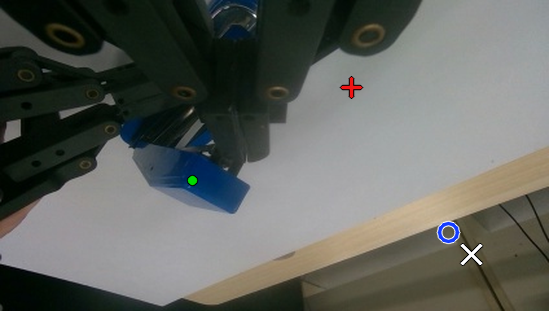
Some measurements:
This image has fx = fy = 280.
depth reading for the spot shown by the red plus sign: 18.0 cm
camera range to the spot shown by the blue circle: 123.2 cm
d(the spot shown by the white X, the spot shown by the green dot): 139.0 cm
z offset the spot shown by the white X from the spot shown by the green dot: 103.9 cm
